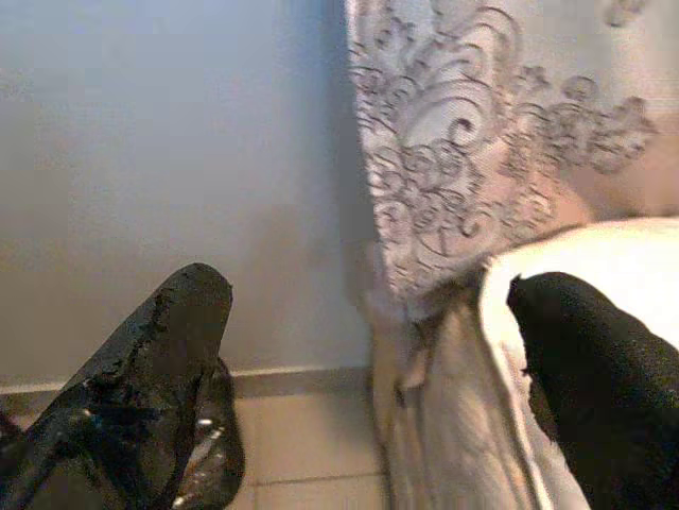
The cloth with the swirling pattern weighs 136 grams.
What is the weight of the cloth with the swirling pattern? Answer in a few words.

136 grams

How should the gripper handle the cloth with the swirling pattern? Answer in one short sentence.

Pinch it gently by its edge and move slowly so the raised pattern doesn't snag.

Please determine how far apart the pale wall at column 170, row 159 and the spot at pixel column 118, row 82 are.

Straight line: 9.8 cm.

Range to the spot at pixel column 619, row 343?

Its depth is about 7.0 cm.

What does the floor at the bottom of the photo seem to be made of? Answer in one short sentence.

It seems to be made of light ceramic tiles.

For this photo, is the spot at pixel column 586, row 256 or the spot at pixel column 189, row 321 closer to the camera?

Going with the spot at pixel column 189, row 321.

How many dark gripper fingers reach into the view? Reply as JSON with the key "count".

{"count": 2}

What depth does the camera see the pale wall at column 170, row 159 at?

Roughly 51.6 cm from the viewpoint.

